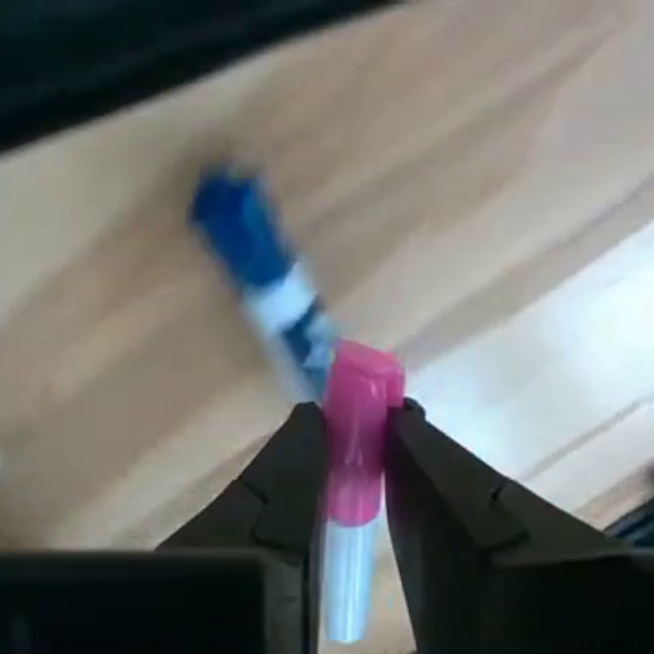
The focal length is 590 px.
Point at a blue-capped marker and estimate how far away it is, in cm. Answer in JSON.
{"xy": [233, 211], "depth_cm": 12.8}
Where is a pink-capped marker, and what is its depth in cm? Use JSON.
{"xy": [366, 378], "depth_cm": 9.7}
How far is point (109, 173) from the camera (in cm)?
13.2
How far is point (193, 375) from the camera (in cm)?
16.2
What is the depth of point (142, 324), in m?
0.152
